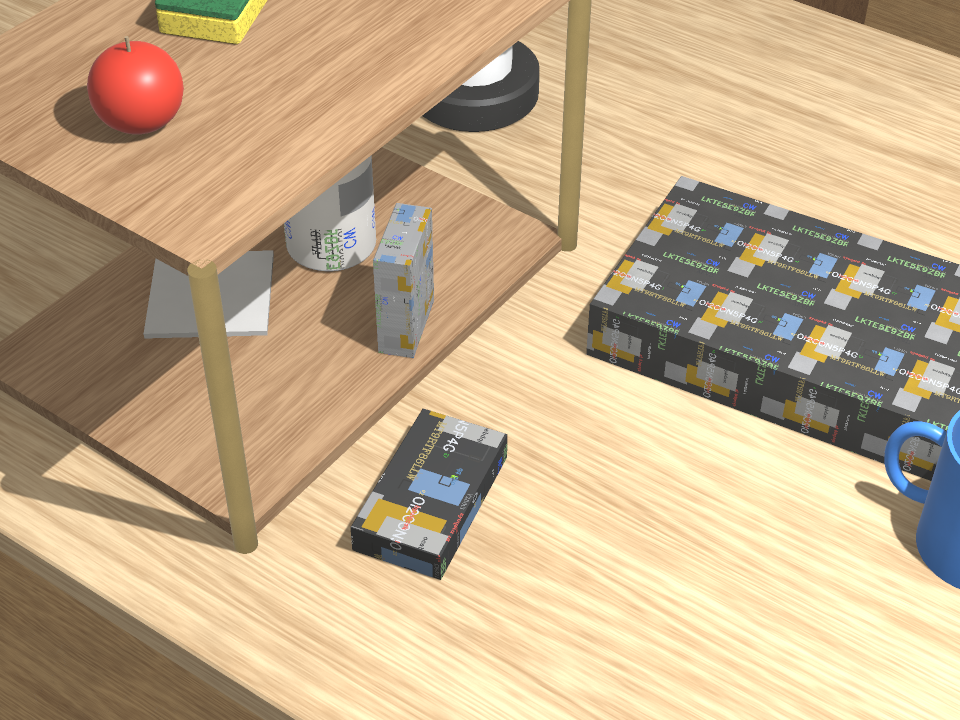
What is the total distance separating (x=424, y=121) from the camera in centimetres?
145.7

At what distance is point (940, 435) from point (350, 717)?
0.430 meters

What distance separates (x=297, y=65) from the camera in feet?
3.526

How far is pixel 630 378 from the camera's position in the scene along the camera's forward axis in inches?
48.17

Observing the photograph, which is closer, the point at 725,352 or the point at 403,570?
the point at 403,570

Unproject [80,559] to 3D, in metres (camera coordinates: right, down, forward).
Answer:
(-0.275, 0.137, 1.098)

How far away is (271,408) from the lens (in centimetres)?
118.3

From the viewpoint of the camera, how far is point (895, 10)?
2.975 metres

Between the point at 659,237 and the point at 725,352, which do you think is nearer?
the point at 725,352

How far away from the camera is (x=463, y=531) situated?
3.627ft

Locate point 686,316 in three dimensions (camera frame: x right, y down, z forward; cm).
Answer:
(15.4, -3.3, 119.2)

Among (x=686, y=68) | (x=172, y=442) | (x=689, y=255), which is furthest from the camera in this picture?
(x=686, y=68)

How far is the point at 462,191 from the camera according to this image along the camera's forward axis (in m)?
1.365

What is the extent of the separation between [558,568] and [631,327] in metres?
0.206

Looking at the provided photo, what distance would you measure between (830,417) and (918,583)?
0.456 feet

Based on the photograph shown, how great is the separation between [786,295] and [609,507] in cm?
22.2

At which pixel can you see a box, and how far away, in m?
(404, 280), 1.164 m

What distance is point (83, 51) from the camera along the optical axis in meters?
1.086
